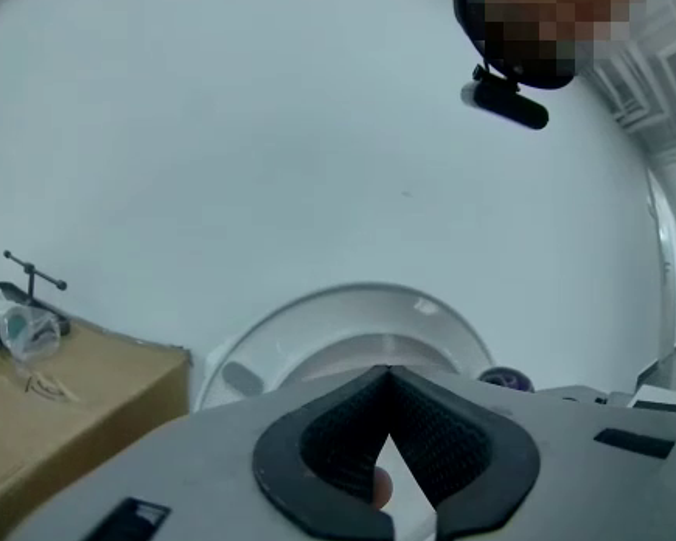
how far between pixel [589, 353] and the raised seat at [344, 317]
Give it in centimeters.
~106.8 cm

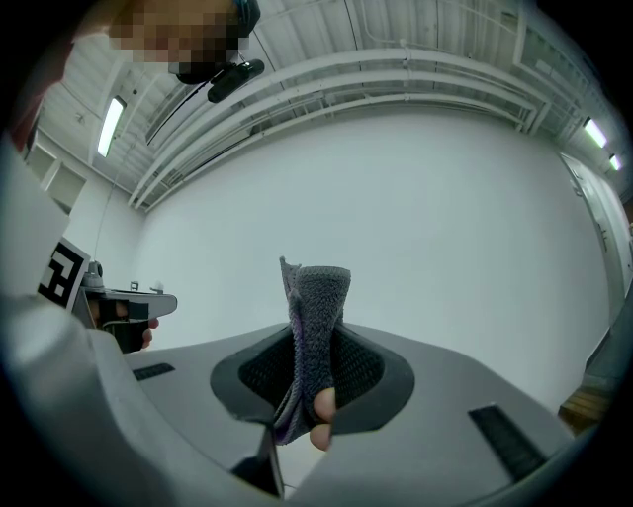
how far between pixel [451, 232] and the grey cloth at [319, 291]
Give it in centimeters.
~75.3 cm

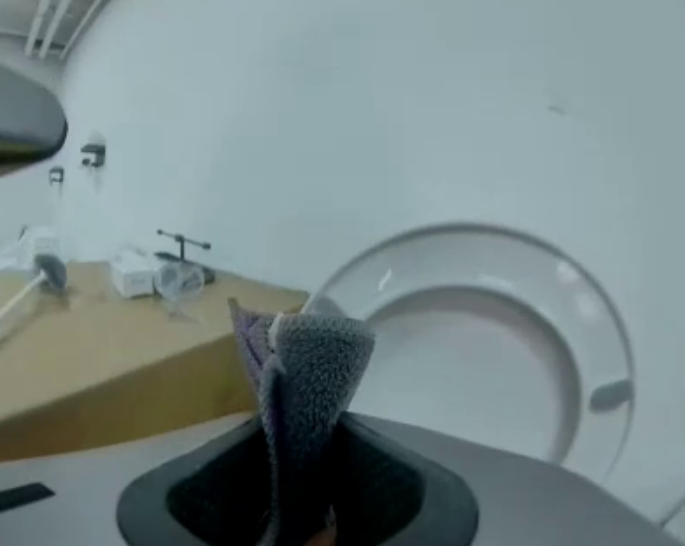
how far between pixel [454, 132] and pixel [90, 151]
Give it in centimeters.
~162.9 cm

